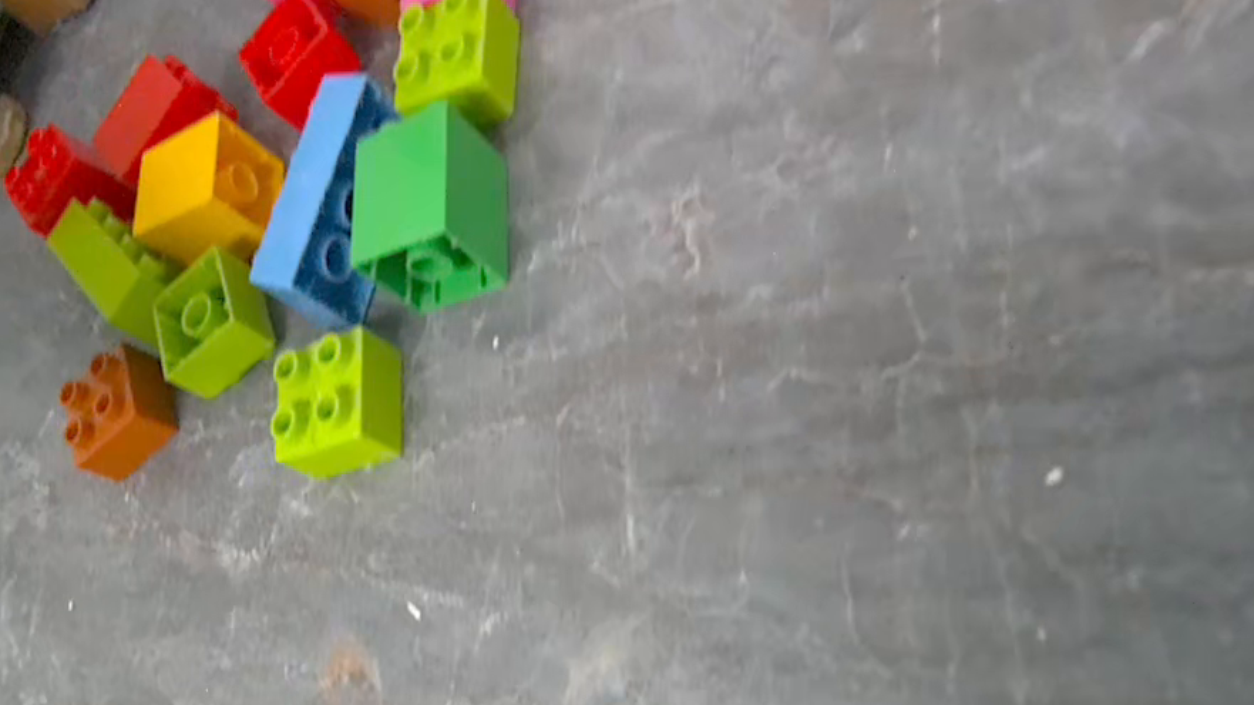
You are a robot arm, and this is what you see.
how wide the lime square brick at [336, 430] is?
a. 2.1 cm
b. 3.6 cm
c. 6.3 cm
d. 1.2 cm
b. 3.6 cm
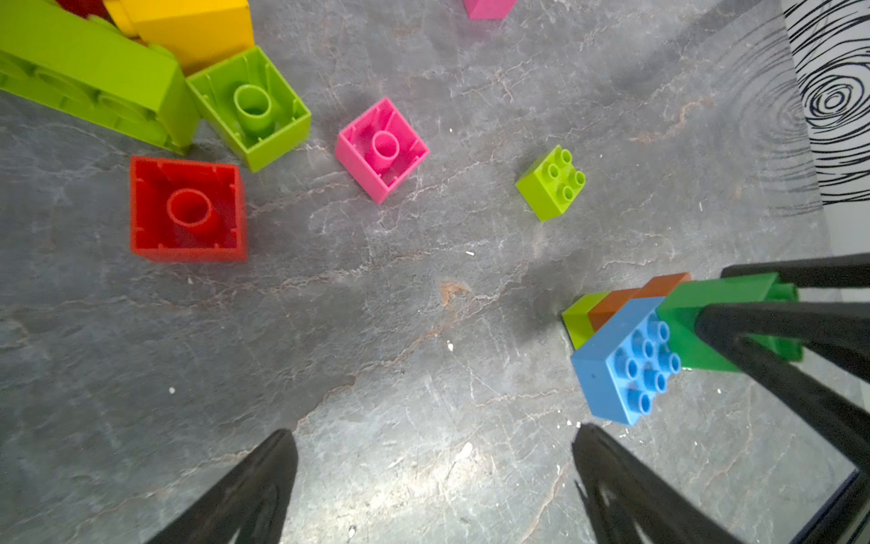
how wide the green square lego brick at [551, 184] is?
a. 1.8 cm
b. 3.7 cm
b. 3.7 cm
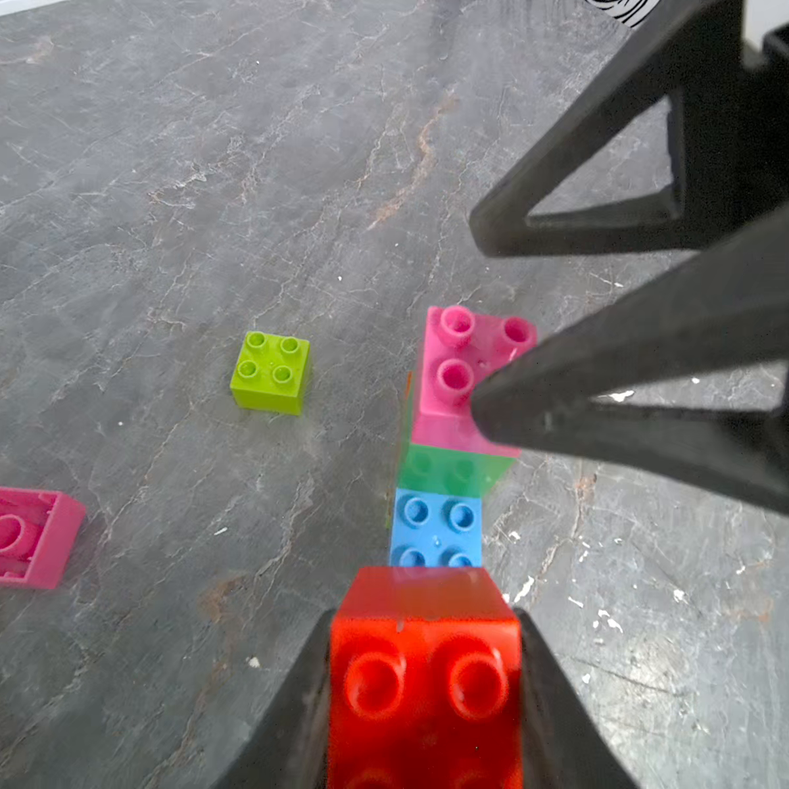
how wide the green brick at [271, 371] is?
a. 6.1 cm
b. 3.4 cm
b. 3.4 cm
